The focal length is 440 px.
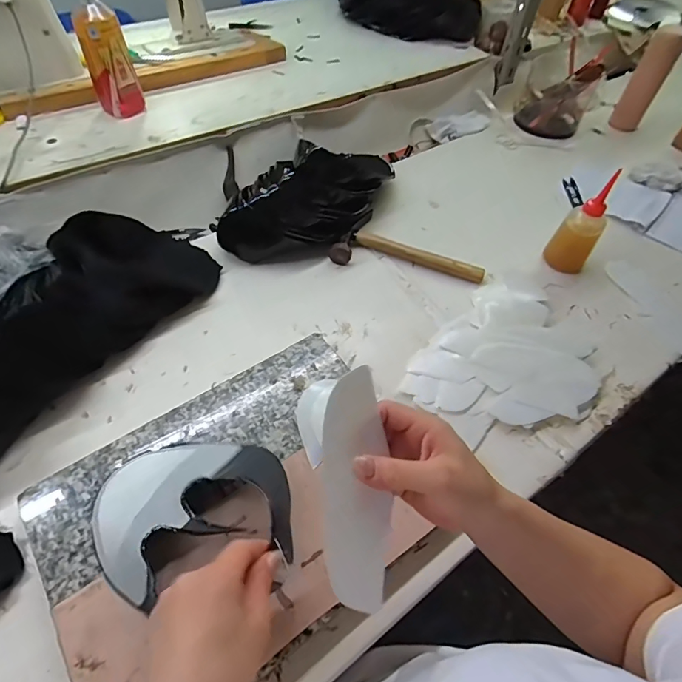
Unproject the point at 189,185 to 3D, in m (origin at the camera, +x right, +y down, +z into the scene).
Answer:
(-0.265, -0.272, 0.762)

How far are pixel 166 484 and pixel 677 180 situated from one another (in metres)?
1.054

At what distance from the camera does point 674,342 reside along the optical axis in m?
0.658

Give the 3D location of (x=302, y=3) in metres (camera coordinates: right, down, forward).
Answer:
(-0.100, -0.866, 1.125)

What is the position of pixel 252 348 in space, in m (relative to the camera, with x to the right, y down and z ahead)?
(-0.123, 0.011, 0.604)

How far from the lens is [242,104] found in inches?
31.66

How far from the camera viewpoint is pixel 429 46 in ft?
3.341

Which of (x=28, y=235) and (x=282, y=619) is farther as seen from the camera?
(x=28, y=235)

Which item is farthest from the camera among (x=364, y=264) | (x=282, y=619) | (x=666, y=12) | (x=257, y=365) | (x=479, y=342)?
(x=666, y=12)

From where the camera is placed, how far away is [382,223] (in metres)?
0.818

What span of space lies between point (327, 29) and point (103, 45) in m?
0.572

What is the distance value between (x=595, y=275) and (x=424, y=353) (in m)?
0.351

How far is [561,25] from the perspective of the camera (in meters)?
1.100

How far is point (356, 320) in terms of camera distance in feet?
2.123

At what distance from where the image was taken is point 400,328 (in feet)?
2.123

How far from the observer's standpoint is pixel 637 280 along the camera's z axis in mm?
725

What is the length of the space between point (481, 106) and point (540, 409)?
0.753 metres

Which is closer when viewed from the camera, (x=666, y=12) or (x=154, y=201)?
(x=154, y=201)

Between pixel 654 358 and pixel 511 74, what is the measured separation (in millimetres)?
750

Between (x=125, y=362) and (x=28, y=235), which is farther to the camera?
(x=28, y=235)

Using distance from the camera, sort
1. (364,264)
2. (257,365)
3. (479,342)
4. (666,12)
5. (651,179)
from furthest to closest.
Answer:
1. (666,12)
2. (651,179)
3. (364,264)
4. (479,342)
5. (257,365)

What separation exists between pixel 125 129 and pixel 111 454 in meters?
0.561

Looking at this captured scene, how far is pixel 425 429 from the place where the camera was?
0.324m
